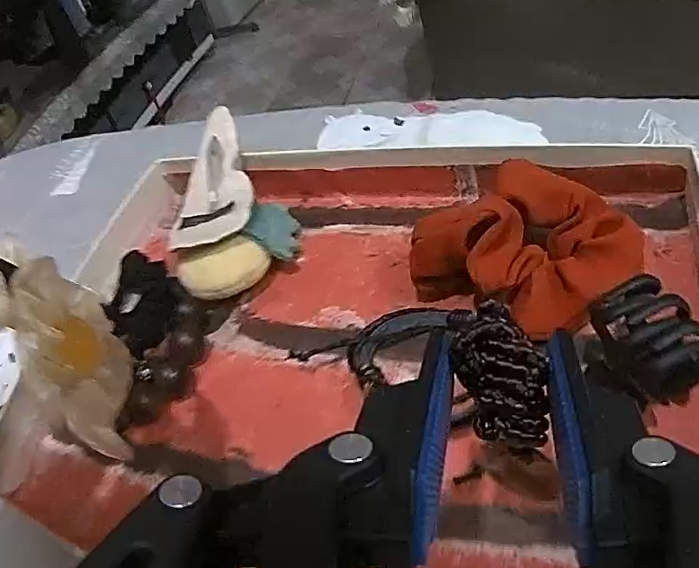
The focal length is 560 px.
lens-to-surface at (586, 470) distance = 72 millimeters
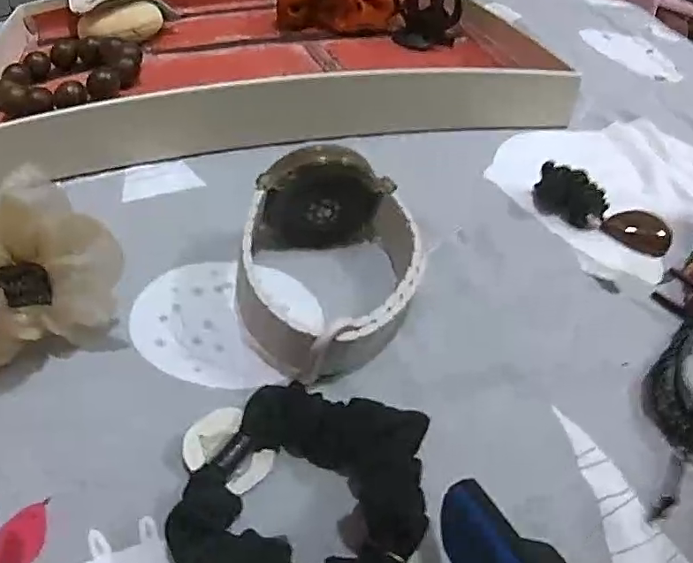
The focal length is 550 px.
lens-to-surface at (323, 56) distance = 330 millimeters
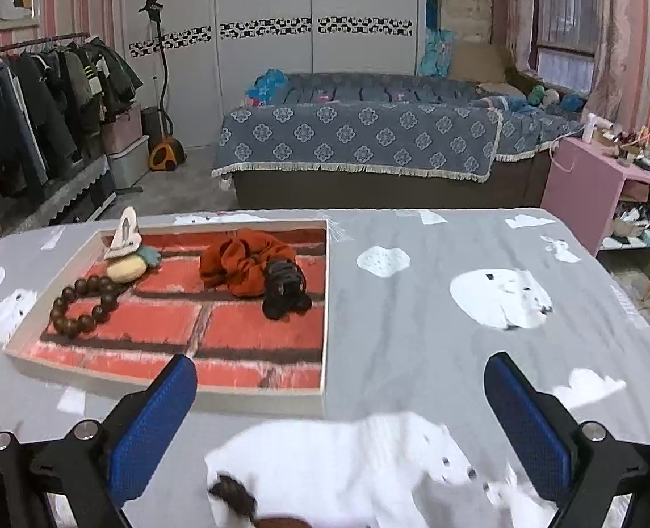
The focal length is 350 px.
lens-to-surface at (83, 108) distance = 1661 millimeters
